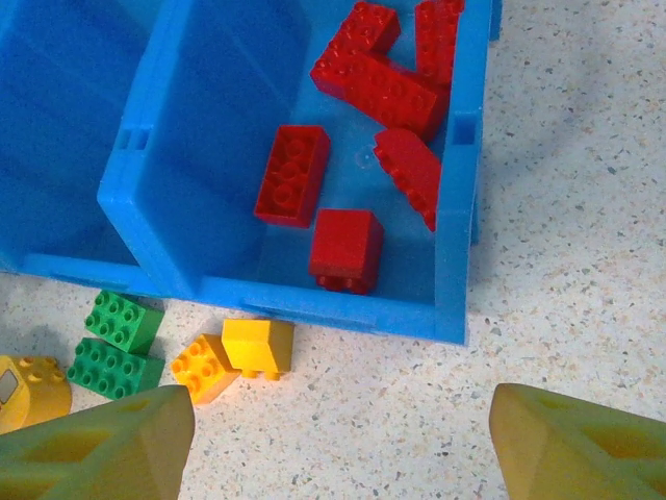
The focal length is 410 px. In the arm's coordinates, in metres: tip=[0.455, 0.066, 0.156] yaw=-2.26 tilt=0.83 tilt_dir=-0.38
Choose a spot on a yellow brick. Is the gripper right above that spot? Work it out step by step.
Yellow brick: pixel (202, 367)
Going straight down, the gripper lands at: (423, 395)
Error right in the image ≈ -0.128 m
Error up in the image ≈ 0.017 m
Image right, in the arm's axes = (cos(yaw), sin(yaw)) = (cos(-2.26), sin(-2.26)) = (-0.636, -0.772)
Image up, in the arm's axes = (-sin(yaw), cos(yaw)) = (0.772, -0.636)
Move = error right × image right + error up × image up = -0.128 × (-0.636, -0.772) + 0.017 × (0.772, -0.636) = (0.095, 0.088) m
Target = tip + move = (0.455, 0.066) + (0.095, 0.088) = (0.550, 0.154) m
Length of the move = √(0.095² + 0.088²) = 0.129 m
Lined up (within 0.02 m)? 0.129 ≥ 0.02, so no
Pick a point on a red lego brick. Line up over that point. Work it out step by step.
Red lego brick: pixel (287, 198)
Going straight down, the gripper lands at: (423, 395)
Error right in the image ≈ -0.074 m
Error up in the image ≈ 0.122 m
Image right, in the arm's axes = (cos(yaw), sin(yaw)) = (cos(-2.26), sin(-2.26)) = (-0.636, -0.772)
Image up, in the arm's axes = (-sin(yaw), cos(yaw)) = (0.772, -0.636)
Move = error right × image right + error up × image up = -0.074 × (-0.636, -0.772) + 0.122 × (0.772, -0.636) = (0.141, -0.020) m
Target = tip + move = (0.455, 0.066) + (0.141, -0.020) = (0.596, 0.046) m
Length of the move = √(0.141² + (-0.020)²) = 0.142 m
Already lined up (within 0.02 m)? 0.142 ≥ 0.02, so no
